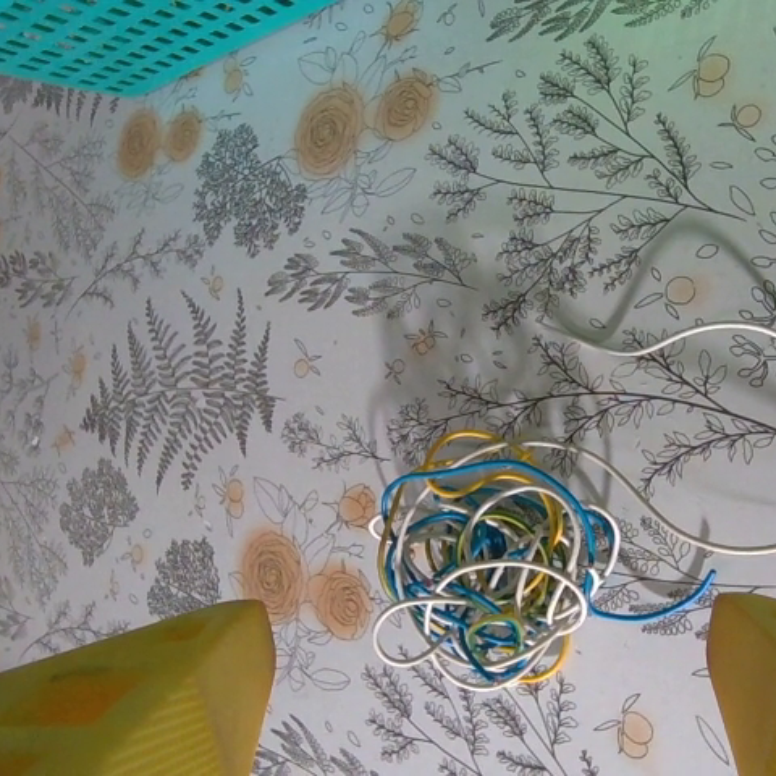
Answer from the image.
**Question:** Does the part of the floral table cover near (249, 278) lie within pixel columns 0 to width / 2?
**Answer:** yes

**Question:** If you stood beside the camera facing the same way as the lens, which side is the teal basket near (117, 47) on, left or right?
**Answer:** left

